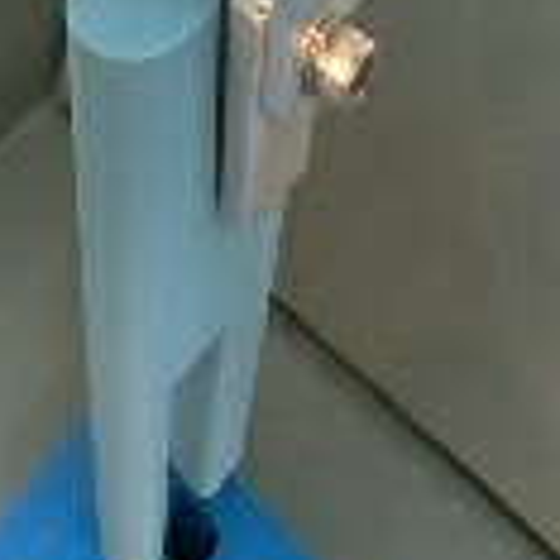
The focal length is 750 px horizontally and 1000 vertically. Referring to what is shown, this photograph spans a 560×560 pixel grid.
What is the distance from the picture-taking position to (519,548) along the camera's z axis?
31.3 centimetres

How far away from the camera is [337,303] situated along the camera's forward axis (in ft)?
1.070

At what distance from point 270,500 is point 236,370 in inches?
4.23

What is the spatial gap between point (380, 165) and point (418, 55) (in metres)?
0.036

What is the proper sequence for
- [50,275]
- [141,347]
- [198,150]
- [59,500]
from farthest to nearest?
1. [50,275]
2. [59,500]
3. [141,347]
4. [198,150]

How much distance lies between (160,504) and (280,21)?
0.390 feet

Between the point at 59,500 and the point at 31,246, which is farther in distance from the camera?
the point at 31,246

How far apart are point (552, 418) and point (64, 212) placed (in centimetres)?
21.7

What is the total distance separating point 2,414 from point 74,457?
0.070 metres

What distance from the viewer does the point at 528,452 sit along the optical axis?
30.7 centimetres

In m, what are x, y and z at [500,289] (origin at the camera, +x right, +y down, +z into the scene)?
(0.084, 0.003, 0.306)

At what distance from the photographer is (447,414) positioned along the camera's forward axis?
1.033ft

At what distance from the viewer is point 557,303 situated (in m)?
0.300

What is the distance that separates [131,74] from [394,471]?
0.754 feet

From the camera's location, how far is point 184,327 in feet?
0.534

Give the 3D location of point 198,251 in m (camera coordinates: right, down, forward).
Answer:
(-0.017, -0.004, 0.152)

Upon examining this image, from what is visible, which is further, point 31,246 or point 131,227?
point 31,246

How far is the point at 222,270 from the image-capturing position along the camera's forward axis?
0.542 feet

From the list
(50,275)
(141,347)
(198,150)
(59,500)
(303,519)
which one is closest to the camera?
(198,150)

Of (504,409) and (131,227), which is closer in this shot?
(131,227)

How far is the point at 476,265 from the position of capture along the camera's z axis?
0.308m

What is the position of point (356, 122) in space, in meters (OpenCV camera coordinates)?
(0.031, -0.049, 0.319)

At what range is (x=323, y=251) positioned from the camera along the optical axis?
0.327 meters
